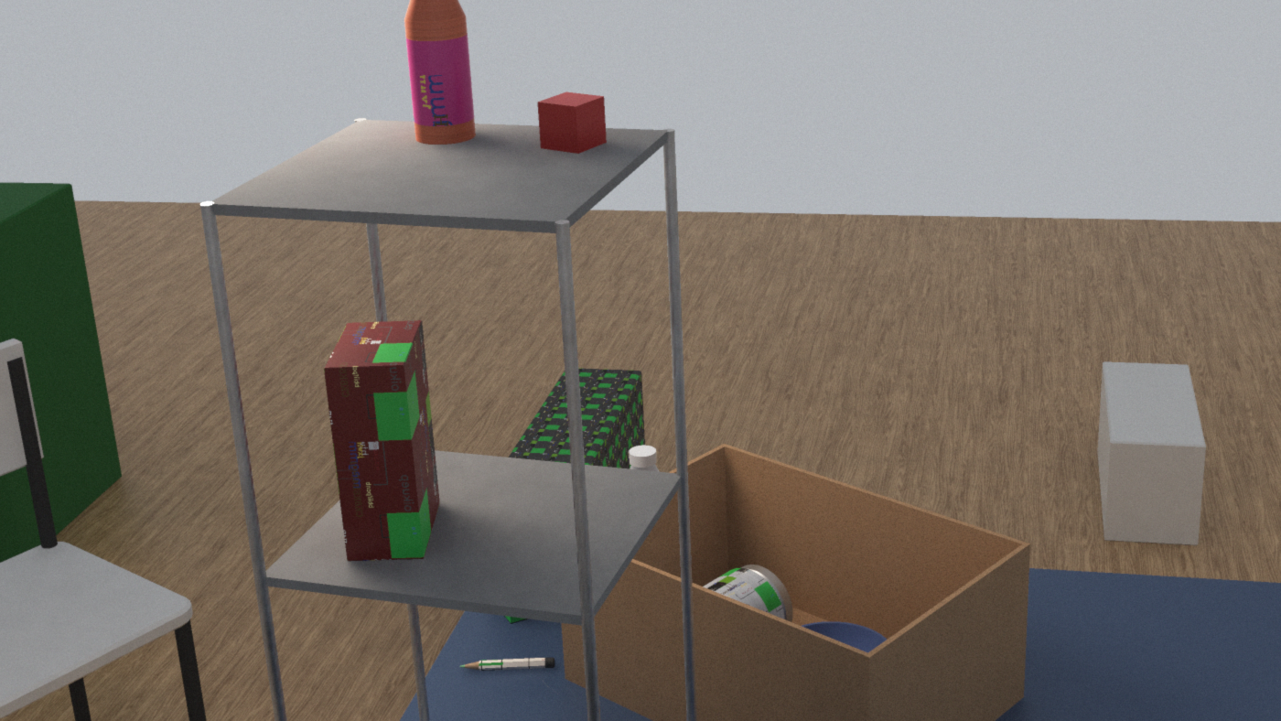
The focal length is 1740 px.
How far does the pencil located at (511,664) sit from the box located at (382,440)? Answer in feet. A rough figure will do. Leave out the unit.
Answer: 2
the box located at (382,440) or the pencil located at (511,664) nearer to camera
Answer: box
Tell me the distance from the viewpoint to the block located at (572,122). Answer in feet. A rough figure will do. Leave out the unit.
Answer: 4
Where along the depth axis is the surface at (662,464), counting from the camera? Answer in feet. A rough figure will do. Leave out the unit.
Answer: 14
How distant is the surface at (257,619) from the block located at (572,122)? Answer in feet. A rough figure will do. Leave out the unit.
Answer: 9
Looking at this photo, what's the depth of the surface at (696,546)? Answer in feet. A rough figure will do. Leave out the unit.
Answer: 6
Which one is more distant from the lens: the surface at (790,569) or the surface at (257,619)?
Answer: surface at (257,619)
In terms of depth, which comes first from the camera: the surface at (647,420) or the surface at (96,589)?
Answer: surface at (96,589)
